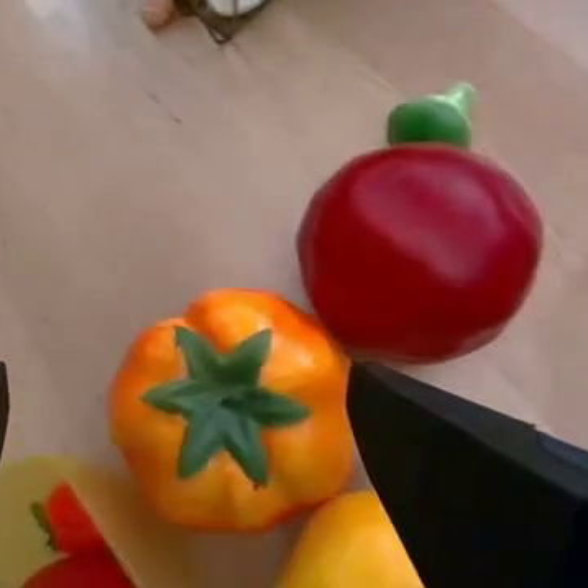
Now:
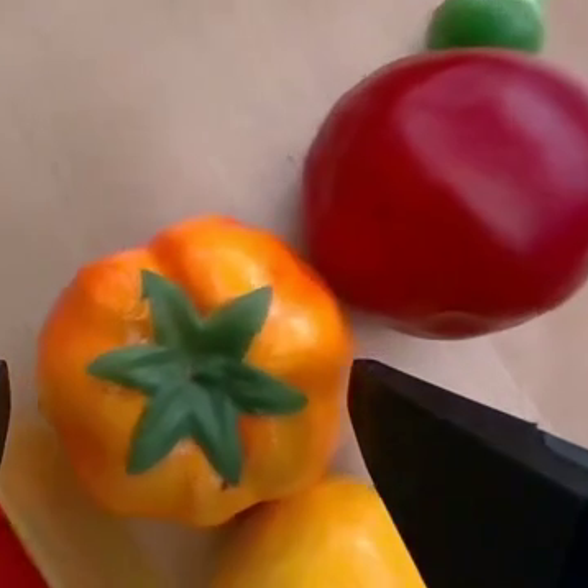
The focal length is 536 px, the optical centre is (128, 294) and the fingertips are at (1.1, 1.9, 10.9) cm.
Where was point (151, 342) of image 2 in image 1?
[186, 377]
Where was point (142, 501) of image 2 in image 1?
[192, 504]
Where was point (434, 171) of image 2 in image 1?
[385, 234]
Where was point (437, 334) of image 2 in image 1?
[421, 357]
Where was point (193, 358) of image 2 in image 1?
[220, 388]
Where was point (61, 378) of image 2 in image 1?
[123, 412]
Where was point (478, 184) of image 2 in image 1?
[420, 240]
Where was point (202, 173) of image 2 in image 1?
[229, 258]
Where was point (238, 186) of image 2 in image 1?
[259, 267]
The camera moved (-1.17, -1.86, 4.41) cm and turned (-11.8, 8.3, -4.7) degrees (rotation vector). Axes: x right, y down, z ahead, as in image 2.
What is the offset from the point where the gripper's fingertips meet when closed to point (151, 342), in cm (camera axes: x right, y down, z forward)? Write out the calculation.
Same point in image 1: (186, 377)
Lens distortion: small
Without the rotation = (186, 377) rotated by (11.8, -8.3, 4.7) degrees = (105, 267)
Shift in y = 267 - 342 = -75 px
Pixels from centre = 267 - 294 = -27 px
Depth = (focal length × move down - pixels from centre × move ahead) / shift = (536 × (-1.86) - (-27) × 4.41) / (-75) = (-996.96 - (-119.07)) / (-75) = -877.89 / (-75) = 11.7 cm
Right of the camera = (x - centre x) × depth / focal length = (151 - 128) × 11.7 / 536 = 0.5 cm
Down from the camera = (y - centre y) × depth / focal length = (342 - 294) × 11.7 / 536 = 1.0 cm
Offset = (right, down, depth) - fingertips = (0.5, 1.0, 11.7) - (1.1, 1.9, 10.9) = (-0.6, -0.9, 0.8) cm
Between the fingers? maybe
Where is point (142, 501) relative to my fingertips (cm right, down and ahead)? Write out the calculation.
Same point in image 1: (192, 504)
Lens distortion: small
Without the rotation = (192, 504) rotated by (11.8, -8.3, 4.7) degrees = (100, 385)
Shift in y = 385 - 501 = -116 px
Pixels from centre = 385 - 294 = 91 px
Depth = (focal length × move down - pixels from centre × move ahead) / shift = (536 × (-1.86) - 91 × 4.41) / (-116) = (-996.96 - 401.31) / (-116) = -1398.27 / (-116) = 12.1 cm
Right of the camera = (x - centre x) × depth / focal length = (142 - 128) × 12.1 / 536 = 0.3 cm
Down from the camera = (y - centre y) × depth / focal length = (501 - 294) × 12.1 / 536 = 4.7 cm
Offset = (right, down, depth) - fingertips = (0.3, 4.7, 12.1) - (1.1, 1.9, 10.9) = (-0.8, 2.8, 1.2) cm
Between the fingers? no
